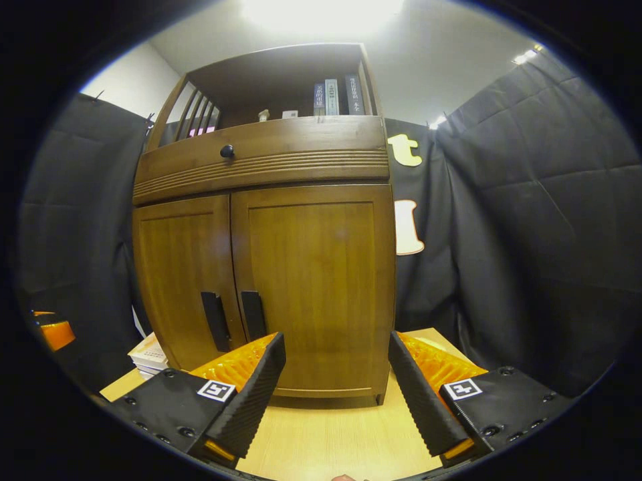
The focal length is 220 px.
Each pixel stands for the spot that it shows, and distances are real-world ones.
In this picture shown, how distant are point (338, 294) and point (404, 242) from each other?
0.94 m

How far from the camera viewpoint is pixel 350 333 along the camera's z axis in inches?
14.16

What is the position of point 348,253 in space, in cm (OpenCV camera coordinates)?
(4.5, 2.4, 34.7)

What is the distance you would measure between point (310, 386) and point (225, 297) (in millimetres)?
300

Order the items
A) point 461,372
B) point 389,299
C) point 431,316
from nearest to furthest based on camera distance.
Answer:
point 461,372 → point 389,299 → point 431,316

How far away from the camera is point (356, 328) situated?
35.8 cm

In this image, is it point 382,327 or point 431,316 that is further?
point 431,316

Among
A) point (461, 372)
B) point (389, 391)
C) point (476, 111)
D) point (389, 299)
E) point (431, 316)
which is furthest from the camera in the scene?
point (431, 316)

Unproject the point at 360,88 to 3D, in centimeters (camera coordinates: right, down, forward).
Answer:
(10.5, -50.9, 47.0)

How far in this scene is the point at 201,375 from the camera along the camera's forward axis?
3.05 inches

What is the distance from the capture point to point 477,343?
768mm

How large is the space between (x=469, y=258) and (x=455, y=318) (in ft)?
1.44

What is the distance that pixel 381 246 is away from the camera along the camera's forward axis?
0.34 m

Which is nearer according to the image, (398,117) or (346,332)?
(346,332)

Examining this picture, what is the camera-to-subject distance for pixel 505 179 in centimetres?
64.7

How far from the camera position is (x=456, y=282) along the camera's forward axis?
3.524ft

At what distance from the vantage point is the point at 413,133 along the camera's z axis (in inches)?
49.20

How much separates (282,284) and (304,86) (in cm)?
76.1

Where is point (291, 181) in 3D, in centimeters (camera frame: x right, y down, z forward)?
(-5.1, -11.4, 35.1)

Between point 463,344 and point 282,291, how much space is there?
3.703 ft

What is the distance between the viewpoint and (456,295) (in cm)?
105.5

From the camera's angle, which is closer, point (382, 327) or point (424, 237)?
point (382, 327)

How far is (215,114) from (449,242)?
1.50m
